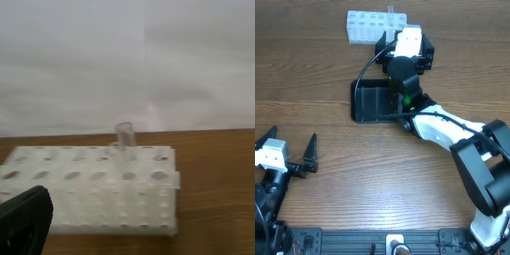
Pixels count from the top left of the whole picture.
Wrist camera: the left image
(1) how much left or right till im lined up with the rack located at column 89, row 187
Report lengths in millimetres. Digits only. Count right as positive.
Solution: -76
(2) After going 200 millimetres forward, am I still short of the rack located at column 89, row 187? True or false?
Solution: False
